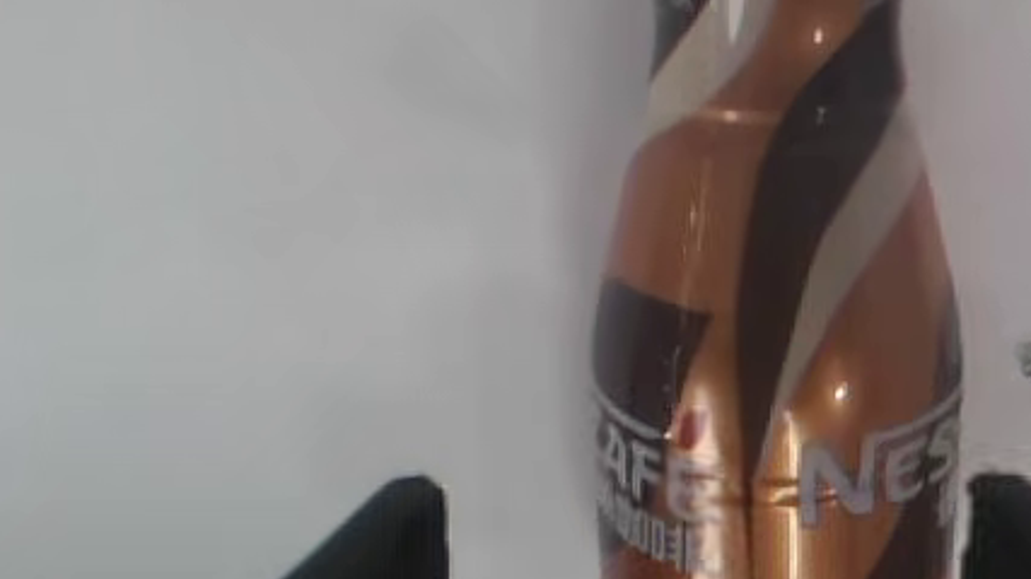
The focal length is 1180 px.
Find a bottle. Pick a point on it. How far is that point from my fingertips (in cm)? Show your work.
Where the fingertips would meet: pixel (710, 559), depth ≈ 12.0 cm
Bottle: pixel (778, 319), depth ≈ 15.7 cm
Ahead = object depth − fingertip depth = 15.7 − 12.0 = 3.7 cm
Right of the fingertips ≈ 1.0 cm
Down from the fingertips ≈ -2.2 cm
Straight-line distance = √(ahead² + right² + down²) = √(3.7² + 1.0² + (-2.2)²) = 4.4 cm
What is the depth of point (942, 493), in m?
0.18
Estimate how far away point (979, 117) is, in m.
0.20
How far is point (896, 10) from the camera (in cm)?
16.2
